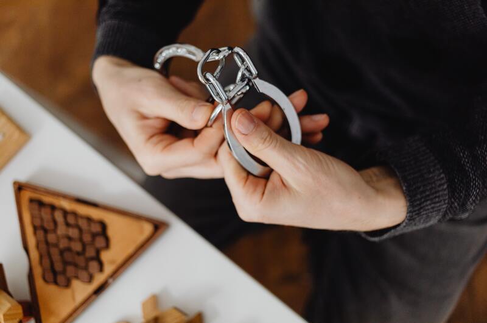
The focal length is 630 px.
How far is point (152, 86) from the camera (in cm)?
53.1
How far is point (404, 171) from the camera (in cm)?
52.3
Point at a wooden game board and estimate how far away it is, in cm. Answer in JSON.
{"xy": [76, 248], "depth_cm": 53.5}
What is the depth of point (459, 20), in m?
0.518
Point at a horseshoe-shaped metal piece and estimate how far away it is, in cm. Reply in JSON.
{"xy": [240, 148], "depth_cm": 49.2}
